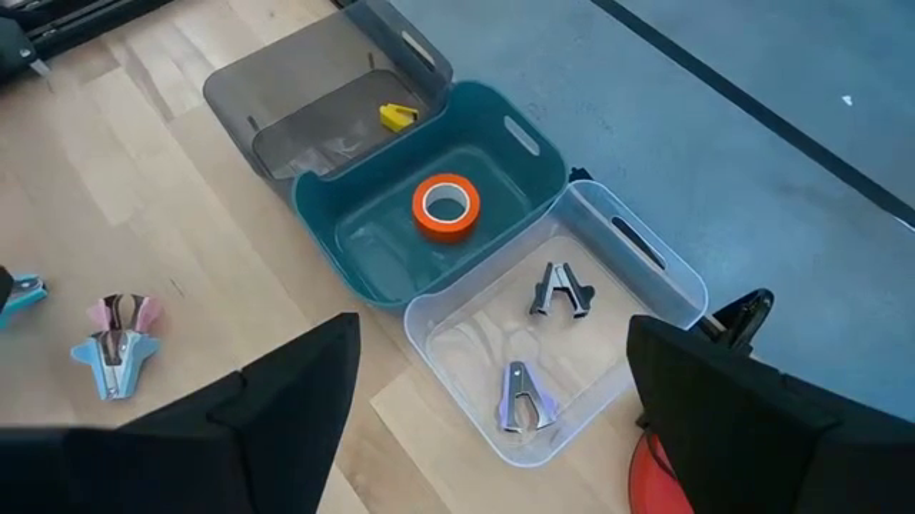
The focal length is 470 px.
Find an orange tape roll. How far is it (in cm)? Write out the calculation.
Location: (446, 186)
Edges: (446, 174), (446, 242)
Apparent size = 242 − 174 = 68 px
Real size ≈ 6.4 cm
Distance = focal length × real size ÷ apparent size = 470 × 6.4 ÷ 68 = 44.2 cm
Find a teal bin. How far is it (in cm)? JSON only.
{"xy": [481, 143], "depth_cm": 46.1}
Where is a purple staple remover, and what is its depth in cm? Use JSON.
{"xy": [519, 386], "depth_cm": 37.5}
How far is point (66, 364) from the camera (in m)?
0.39
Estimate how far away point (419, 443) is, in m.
0.37
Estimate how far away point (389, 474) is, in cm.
35.9
